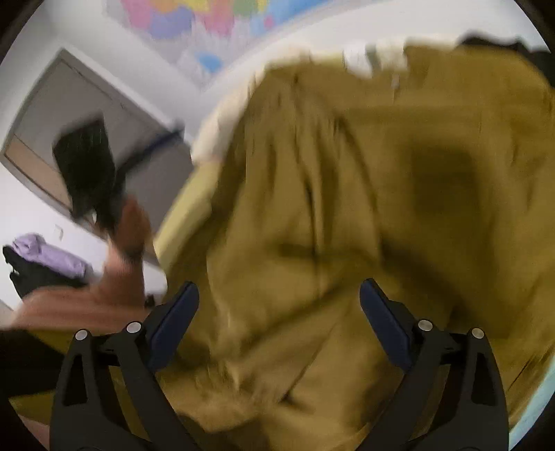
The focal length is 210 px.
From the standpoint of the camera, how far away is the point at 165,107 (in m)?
0.965

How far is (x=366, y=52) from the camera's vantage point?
10.14 inches

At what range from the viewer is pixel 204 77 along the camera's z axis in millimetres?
594

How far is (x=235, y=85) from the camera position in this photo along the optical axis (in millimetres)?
580

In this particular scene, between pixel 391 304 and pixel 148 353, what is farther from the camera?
pixel 391 304

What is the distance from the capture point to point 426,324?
0.207 feet

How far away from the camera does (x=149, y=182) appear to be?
1.314m

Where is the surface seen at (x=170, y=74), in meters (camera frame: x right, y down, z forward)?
(-0.449, -0.637, 0.646)

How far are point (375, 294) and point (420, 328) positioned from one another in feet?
0.102

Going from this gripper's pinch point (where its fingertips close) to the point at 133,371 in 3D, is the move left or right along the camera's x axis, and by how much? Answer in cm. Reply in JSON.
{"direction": "left", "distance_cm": 4.4}

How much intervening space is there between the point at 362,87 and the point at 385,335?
277 mm

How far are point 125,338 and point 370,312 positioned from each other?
0.107 meters

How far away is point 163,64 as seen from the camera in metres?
0.582

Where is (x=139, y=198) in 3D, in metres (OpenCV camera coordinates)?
(-0.987, -0.205, 1.302)

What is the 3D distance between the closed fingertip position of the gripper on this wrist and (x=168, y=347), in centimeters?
7.7

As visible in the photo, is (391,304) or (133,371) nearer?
(133,371)

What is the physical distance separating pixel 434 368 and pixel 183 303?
0.104 metres

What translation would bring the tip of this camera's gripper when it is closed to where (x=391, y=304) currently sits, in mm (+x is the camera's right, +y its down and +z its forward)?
(48, -3, -49)

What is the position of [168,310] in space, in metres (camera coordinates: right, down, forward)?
(-0.047, 0.036, 0.078)

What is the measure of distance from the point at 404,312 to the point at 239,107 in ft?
1.405

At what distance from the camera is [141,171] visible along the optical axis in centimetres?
124.3

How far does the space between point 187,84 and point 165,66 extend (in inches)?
5.41

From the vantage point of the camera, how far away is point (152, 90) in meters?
0.835
